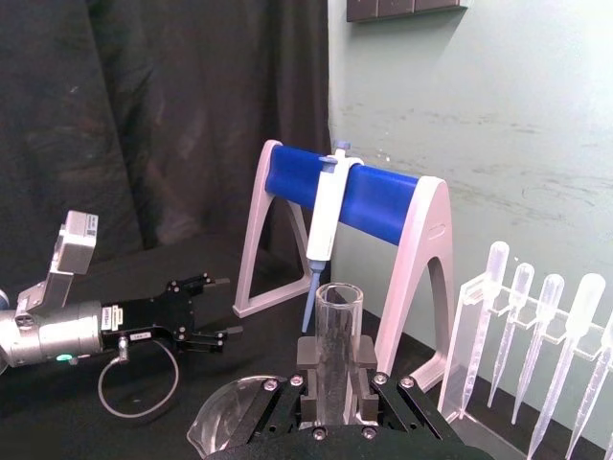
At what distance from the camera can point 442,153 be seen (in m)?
0.772

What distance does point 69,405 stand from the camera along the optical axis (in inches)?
17.92

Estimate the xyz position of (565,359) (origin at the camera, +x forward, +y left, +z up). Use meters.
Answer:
(0.308, -0.214, -0.107)

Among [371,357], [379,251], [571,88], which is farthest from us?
[379,251]

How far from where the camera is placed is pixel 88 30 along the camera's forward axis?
63.6 cm

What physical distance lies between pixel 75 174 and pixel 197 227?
0.288 metres

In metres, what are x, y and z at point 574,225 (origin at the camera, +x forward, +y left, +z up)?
(0.625, -0.449, 0.008)

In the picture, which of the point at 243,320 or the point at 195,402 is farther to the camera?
the point at 243,320

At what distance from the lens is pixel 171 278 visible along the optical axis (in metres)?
0.739

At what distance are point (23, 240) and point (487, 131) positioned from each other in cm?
88.1

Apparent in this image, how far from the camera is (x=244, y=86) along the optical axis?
85.0 centimetres

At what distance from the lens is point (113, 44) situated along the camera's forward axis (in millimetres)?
677

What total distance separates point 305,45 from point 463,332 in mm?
747

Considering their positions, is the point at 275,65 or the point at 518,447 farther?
the point at 275,65

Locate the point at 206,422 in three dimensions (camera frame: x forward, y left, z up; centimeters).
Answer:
(29.8, 7.9, -15.3)

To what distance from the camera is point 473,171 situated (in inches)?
28.74

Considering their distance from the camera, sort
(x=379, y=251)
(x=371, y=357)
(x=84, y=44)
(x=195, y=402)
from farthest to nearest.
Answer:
(x=379, y=251) > (x=84, y=44) > (x=195, y=402) > (x=371, y=357)

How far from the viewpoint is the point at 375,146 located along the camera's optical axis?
2.941 ft

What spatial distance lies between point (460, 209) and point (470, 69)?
0.267 metres

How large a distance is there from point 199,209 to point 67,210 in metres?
0.273

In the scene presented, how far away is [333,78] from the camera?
36.80 inches

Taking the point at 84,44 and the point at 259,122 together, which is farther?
the point at 259,122

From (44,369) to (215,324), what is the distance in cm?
23.4
